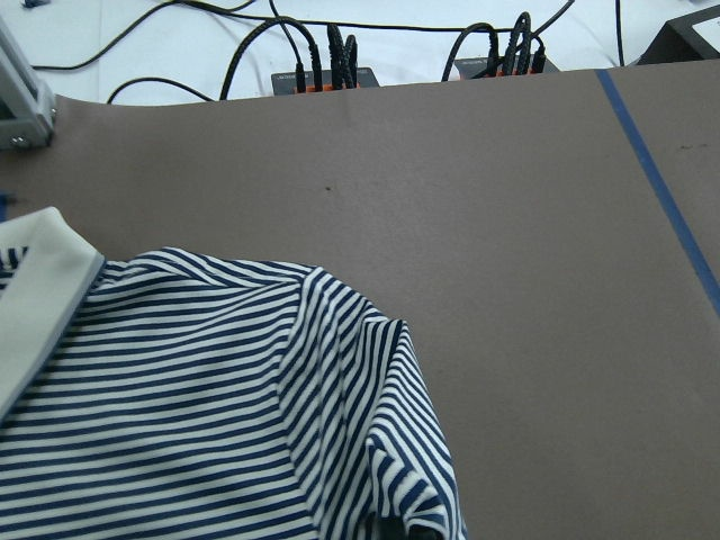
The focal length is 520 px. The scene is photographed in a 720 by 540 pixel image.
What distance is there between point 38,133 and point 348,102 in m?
0.186

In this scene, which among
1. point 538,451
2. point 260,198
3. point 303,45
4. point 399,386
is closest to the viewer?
point 399,386

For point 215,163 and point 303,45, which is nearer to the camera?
point 215,163

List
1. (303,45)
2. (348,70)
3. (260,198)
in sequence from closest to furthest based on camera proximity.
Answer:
(260,198) < (348,70) < (303,45)

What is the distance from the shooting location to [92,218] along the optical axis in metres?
0.295

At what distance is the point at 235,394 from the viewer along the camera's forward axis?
25.8 centimetres

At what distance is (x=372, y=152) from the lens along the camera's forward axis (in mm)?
332

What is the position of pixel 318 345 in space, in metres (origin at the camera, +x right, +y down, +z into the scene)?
(-0.021, 0.039, 0.261)

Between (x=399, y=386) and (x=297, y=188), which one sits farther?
(x=297, y=188)

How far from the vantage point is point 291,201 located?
0.311 metres

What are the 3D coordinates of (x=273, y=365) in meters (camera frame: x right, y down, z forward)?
(-0.043, 0.047, 0.255)

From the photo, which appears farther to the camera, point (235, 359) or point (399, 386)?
point (235, 359)

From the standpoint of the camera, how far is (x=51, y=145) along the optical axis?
0.309 metres

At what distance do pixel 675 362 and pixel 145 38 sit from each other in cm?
52.0

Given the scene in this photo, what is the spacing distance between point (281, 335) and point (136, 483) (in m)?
0.092

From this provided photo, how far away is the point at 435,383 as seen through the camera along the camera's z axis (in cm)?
27.0

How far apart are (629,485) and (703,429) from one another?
5.4 cm

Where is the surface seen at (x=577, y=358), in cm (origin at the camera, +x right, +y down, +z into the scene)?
(11.7, 4.9, 28.1)

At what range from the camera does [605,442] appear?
10.31 inches

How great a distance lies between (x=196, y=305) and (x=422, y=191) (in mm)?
150

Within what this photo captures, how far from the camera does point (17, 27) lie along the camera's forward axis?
500 mm

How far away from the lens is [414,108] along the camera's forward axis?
352mm

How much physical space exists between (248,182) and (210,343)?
0.104 m
